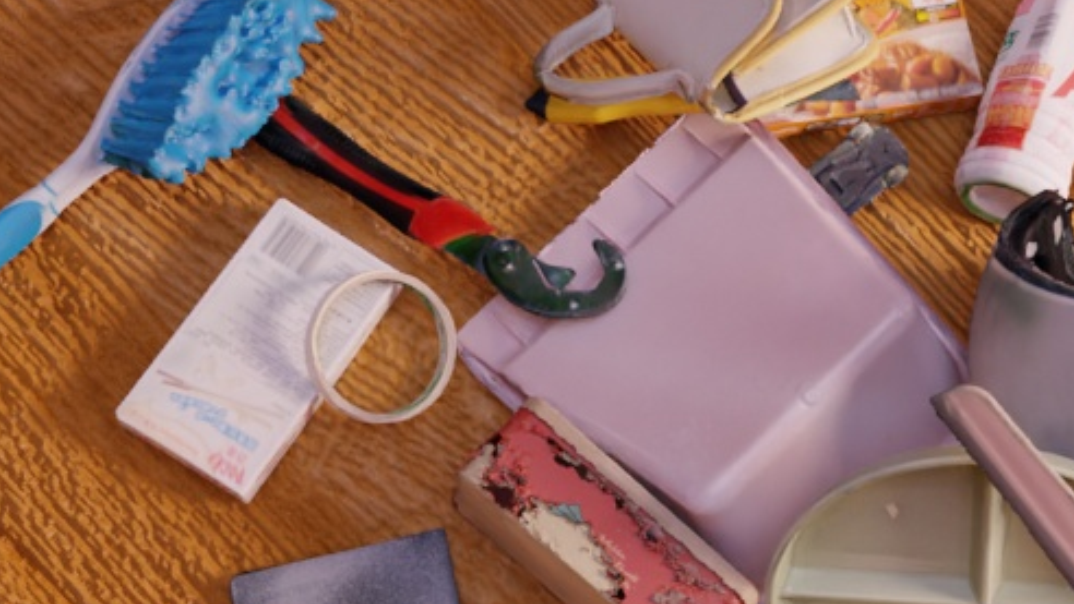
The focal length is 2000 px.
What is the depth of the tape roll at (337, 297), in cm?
112.1
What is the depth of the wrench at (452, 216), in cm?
114.3
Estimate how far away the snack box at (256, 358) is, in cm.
112.5
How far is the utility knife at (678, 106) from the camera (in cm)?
116.4
